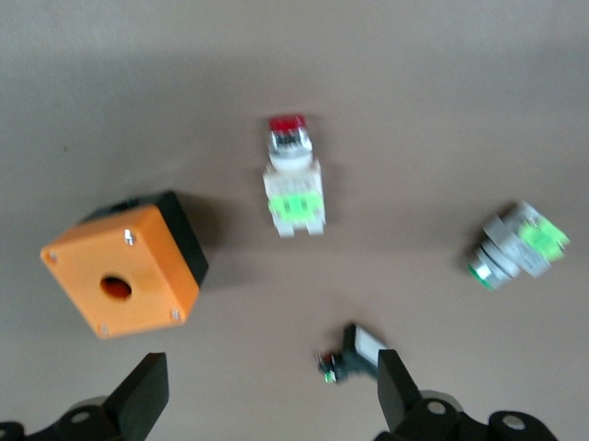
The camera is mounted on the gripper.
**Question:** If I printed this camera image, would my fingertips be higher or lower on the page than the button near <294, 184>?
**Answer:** lower

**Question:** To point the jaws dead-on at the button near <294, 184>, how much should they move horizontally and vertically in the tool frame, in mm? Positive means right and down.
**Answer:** (9, -82)

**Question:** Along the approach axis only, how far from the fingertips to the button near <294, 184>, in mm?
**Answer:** 78

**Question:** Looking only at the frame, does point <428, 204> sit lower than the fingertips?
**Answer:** no

